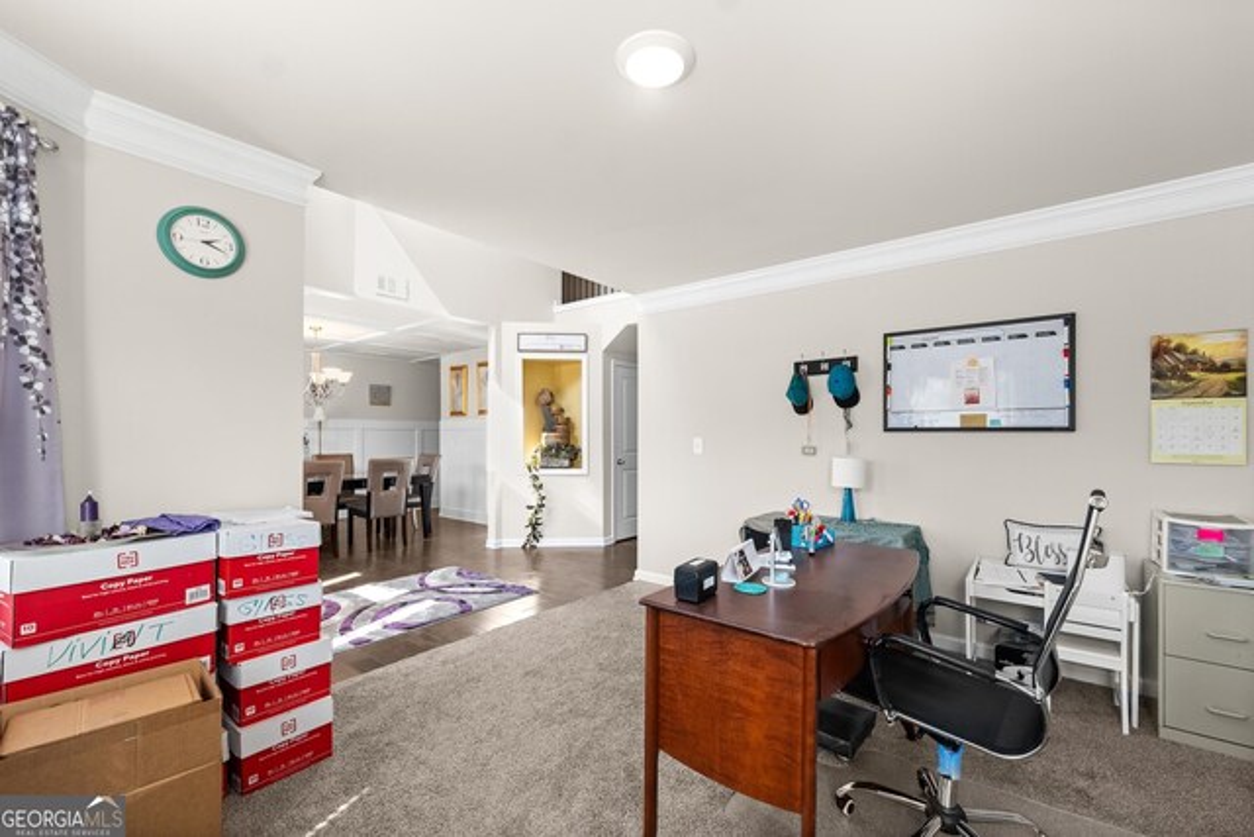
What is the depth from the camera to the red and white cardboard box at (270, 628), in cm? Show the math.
Edge pixels: (218, 633), (322, 614)
Actual size parallel to the image plane ≈ 38.5 cm
Apparent size = √((322 - 218)² + (633 - 614)²) = 106 px
Focal length ≈ 560 px
Depth = focal length × actual size / apparent size = 560 × 38.5 / 106 = 203.4 cm
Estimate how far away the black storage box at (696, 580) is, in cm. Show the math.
Edge pixels: (696, 557), (696, 604)
Actual size parallel to the image plane ≈ 14.1 cm
Apparent size = 604 - 557 = 47 px
Depth = focal length × actual size / apparent size = 560 × 14.1 / 47 = 168.0 cm
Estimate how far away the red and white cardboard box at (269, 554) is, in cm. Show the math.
Edge pixels: (217, 559), (319, 558)
Actual size parallel to the image plane ≈ 37.4 cm
Apparent size = √((319 - 217)² + (559 - 558)²) = 102 px
Depth = focal length × actual size / apparent size = 560 × 37.4 / 102 = 205.3 cm
